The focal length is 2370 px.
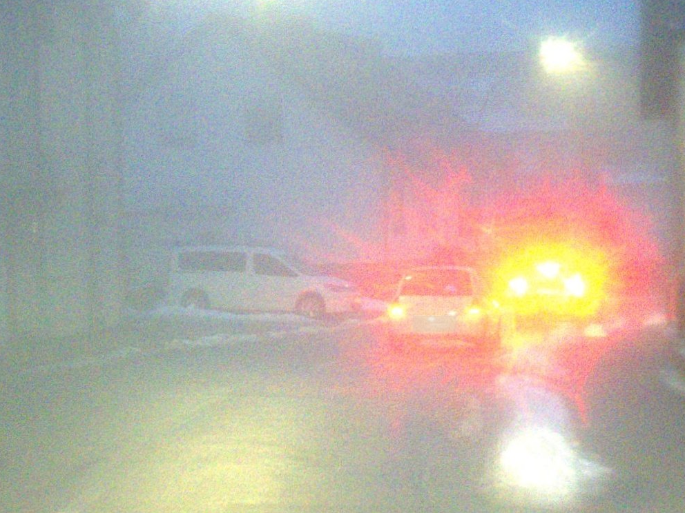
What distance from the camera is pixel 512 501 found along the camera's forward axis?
47.8 ft

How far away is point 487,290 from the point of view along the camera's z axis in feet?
124

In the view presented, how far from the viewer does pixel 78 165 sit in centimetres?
4047

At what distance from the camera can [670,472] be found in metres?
15.7

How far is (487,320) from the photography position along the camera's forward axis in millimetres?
37807

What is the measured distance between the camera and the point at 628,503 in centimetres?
1426

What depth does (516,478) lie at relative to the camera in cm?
1500

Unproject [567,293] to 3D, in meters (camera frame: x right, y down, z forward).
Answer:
(5.04, 0.82, 53.38)

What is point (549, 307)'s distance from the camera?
53.5 meters

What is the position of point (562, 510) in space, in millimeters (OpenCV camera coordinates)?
(1329, 1531, 14402)

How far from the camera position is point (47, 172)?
1510 inches

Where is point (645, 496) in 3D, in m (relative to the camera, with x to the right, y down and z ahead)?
(1.83, 1.45, 14.49)
